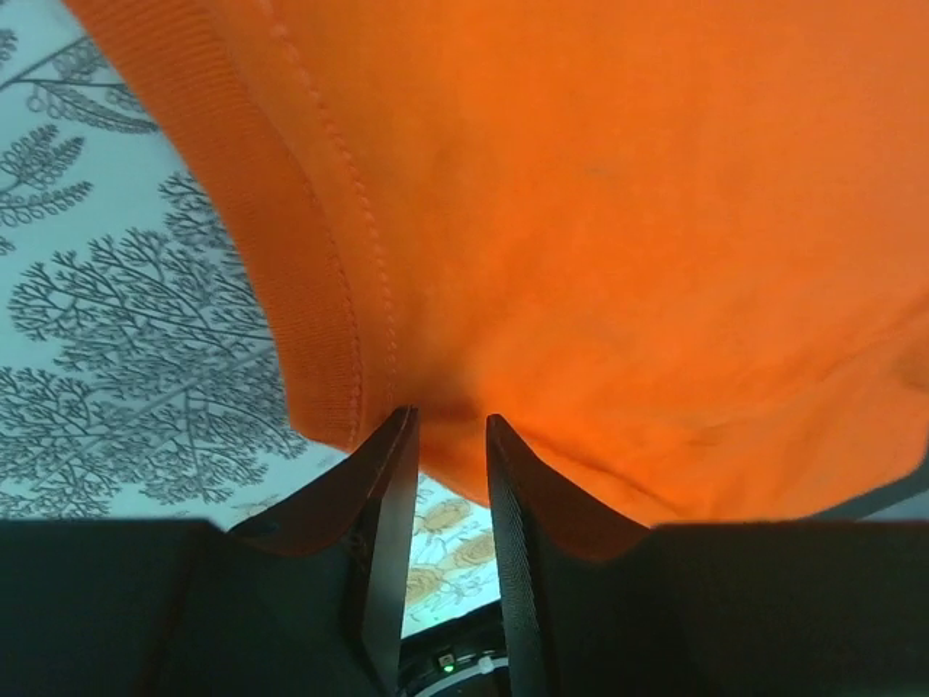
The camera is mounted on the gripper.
> From the wrist camera view, is the ribbed collar located at column 312, row 305 on the gripper's left side? Return a boolean.
true
